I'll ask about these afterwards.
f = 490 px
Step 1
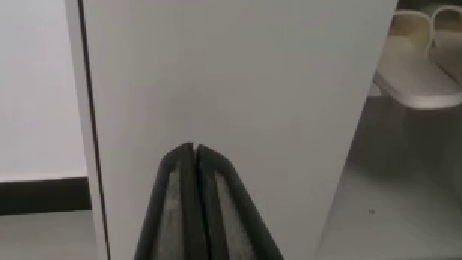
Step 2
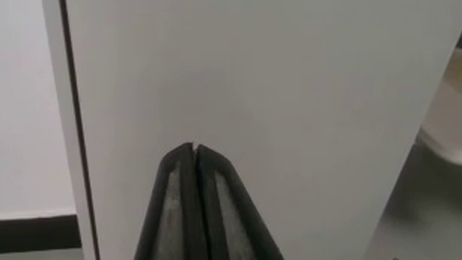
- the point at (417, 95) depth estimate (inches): 16
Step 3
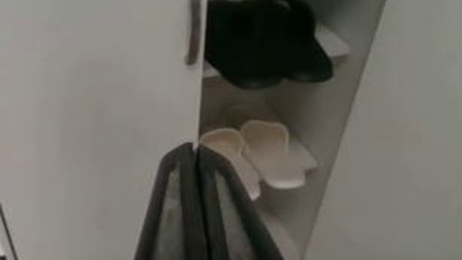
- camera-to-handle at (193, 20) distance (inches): 22
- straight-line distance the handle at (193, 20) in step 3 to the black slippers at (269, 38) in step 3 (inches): 9
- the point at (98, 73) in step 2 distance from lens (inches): 13
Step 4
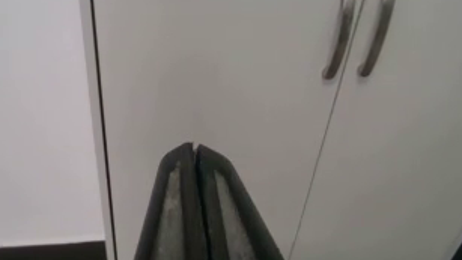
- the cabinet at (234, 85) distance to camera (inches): 23
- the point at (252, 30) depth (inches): 21
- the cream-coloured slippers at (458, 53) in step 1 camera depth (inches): 27
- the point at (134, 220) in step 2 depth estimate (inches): 16
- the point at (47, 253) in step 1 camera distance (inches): 33
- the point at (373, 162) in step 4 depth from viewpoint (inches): 28
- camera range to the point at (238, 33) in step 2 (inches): 13
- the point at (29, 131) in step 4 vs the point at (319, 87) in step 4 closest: point at (319, 87) in step 4
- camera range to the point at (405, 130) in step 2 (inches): 17
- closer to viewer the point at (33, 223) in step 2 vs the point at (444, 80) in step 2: point at (444, 80) in step 2
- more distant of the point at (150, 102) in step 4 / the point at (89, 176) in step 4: point at (89, 176) in step 4
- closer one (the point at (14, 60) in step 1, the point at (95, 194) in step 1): point at (95, 194) in step 1
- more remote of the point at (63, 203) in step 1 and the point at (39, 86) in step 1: point at (63, 203) in step 1
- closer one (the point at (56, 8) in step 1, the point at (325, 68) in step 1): point at (325, 68) in step 1
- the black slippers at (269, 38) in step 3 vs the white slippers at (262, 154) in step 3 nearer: black slippers
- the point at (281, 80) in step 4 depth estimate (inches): 23
